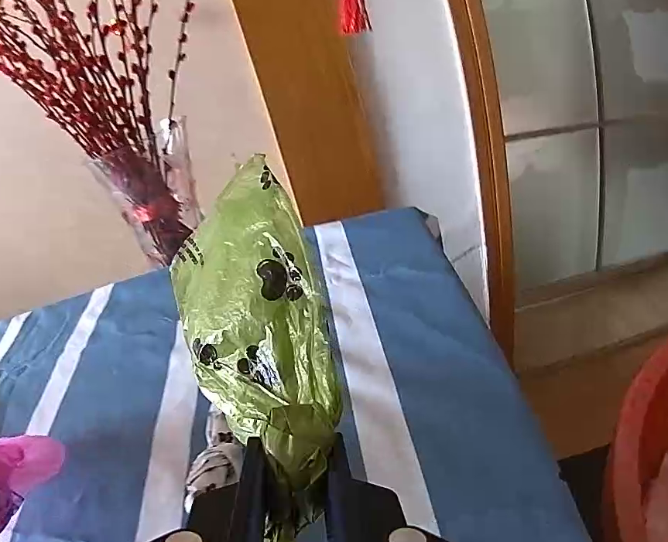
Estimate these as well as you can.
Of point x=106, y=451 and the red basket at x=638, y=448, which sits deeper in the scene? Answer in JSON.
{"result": "point x=106, y=451"}
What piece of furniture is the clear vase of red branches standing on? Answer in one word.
Table
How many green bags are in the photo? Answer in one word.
One
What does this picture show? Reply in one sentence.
A black gripper holds a green plastic bag with black paw prints over a table with a blue and white striped cover, with red decorative branches in a clear vase behind it.
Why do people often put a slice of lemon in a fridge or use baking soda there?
They do it to help reduce unpleasant smells.
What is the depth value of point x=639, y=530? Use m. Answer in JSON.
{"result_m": 0.171}
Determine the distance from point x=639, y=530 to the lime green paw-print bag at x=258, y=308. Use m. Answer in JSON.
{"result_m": 0.207}
